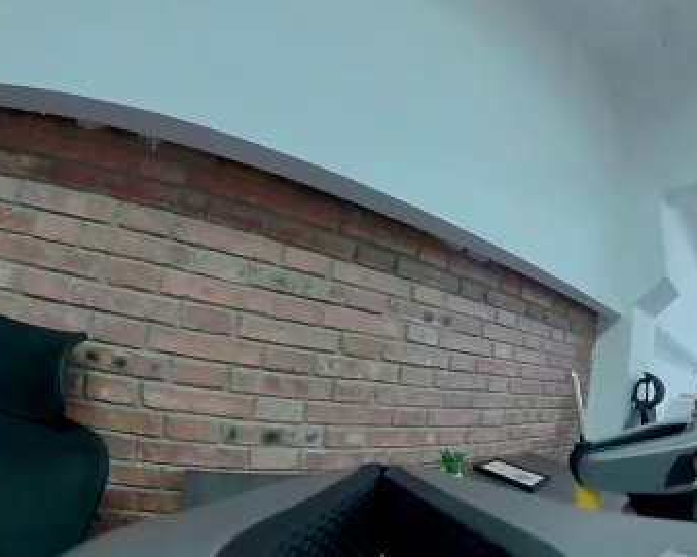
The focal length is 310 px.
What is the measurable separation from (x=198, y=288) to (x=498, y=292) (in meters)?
0.898

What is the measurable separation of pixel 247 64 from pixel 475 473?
3.846ft

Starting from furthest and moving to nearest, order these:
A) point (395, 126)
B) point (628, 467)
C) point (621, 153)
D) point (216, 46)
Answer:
1. point (621, 153)
2. point (395, 126)
3. point (216, 46)
4. point (628, 467)

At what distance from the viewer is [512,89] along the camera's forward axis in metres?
0.938

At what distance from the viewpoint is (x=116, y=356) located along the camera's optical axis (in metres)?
0.537

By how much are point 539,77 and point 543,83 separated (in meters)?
0.031

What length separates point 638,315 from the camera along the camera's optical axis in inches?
46.51

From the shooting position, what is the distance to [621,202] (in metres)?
1.279

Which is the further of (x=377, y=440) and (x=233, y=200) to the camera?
(x=377, y=440)

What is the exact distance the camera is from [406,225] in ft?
2.799

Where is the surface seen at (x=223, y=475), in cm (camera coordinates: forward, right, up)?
(56.3, -27.7, -41.2)

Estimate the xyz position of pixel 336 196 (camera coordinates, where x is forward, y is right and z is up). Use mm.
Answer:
(775, -32, 206)

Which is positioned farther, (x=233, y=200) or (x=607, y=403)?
(x=607, y=403)

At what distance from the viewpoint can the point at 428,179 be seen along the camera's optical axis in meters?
0.729

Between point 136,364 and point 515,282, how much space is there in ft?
3.746

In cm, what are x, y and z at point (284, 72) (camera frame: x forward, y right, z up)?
(60.6, -13.9, 43.6)

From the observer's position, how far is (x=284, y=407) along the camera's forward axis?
65.9cm

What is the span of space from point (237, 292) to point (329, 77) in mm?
516

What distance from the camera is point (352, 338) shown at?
749 millimetres

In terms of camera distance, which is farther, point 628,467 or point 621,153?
point 621,153

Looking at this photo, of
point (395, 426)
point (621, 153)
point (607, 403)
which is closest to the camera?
point (395, 426)

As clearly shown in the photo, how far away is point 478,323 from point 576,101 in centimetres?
123.2

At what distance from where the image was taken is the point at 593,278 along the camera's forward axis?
41.66 inches
